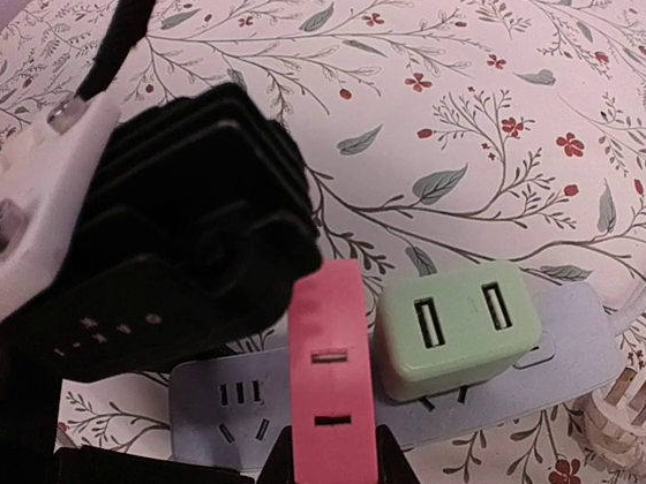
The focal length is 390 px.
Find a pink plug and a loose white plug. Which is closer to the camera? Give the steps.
Pink plug: pixel (330, 346), depth ≈ 7.7 cm
Loose white plug: pixel (630, 409), depth ≈ 11.9 cm
Depths: 7.7 < 11.9
Closer to the camera: pink plug
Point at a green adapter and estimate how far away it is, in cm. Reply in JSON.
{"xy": [457, 329], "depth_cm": 9.2}
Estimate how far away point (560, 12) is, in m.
0.22
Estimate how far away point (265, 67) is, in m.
0.22
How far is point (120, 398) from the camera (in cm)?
16.2
